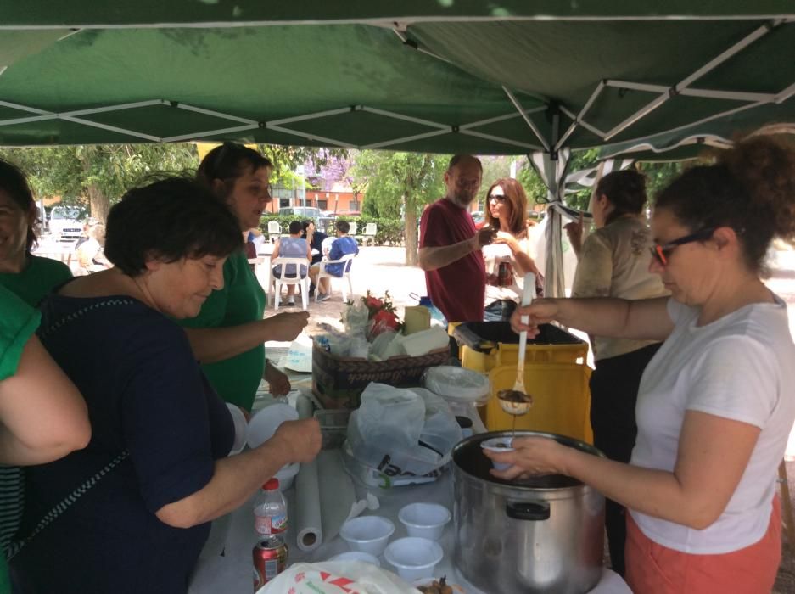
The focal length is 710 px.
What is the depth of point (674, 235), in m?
1.308
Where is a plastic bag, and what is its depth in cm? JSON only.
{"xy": [402, 430], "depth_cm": 159.2}
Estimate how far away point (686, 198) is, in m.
1.300
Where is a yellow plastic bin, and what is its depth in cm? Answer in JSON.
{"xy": [506, 345], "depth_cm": 244.4}
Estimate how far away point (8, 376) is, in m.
1.016
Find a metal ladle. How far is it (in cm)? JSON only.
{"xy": [517, 393], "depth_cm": 160.5}
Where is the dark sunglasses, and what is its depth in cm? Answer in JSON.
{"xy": [671, 244], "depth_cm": 130.7}
